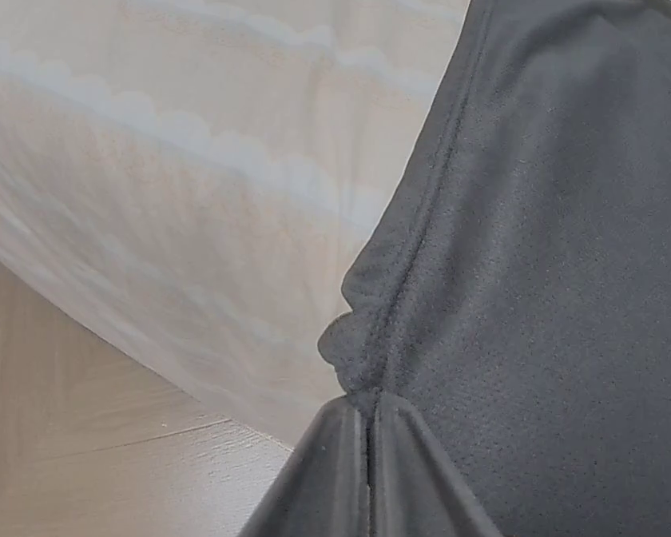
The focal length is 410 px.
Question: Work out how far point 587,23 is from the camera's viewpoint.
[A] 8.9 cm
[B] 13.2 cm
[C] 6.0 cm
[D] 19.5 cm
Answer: D

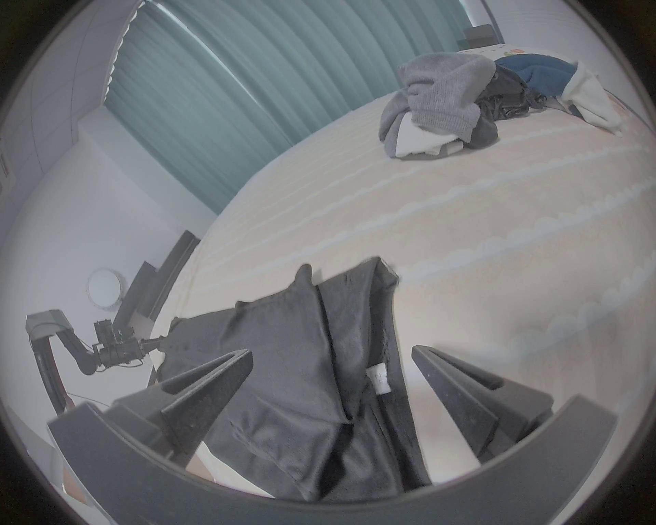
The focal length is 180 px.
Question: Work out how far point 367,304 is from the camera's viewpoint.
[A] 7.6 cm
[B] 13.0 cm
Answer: B

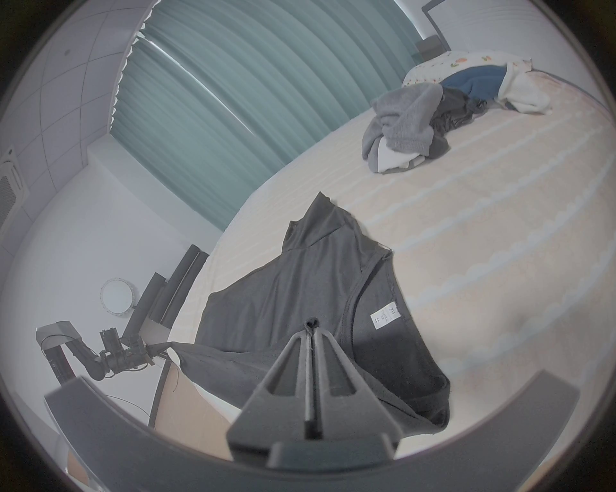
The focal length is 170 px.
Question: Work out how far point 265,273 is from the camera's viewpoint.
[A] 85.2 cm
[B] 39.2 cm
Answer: B

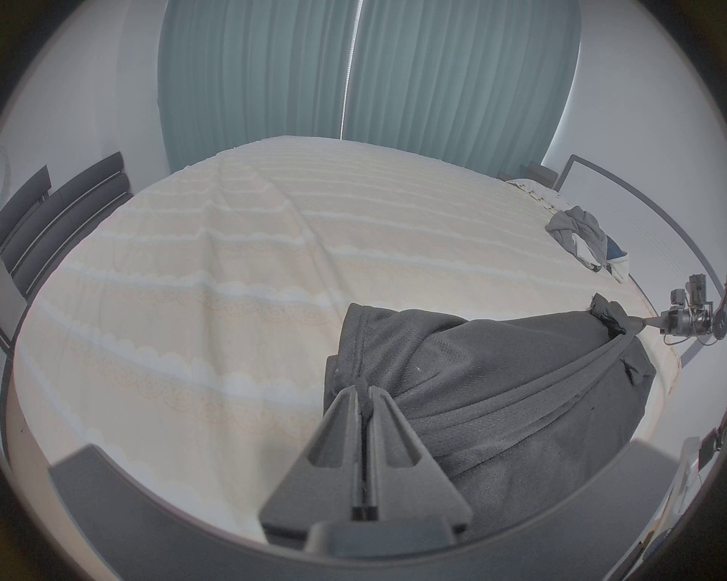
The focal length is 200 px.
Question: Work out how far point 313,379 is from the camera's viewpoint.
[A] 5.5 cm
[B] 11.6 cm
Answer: B

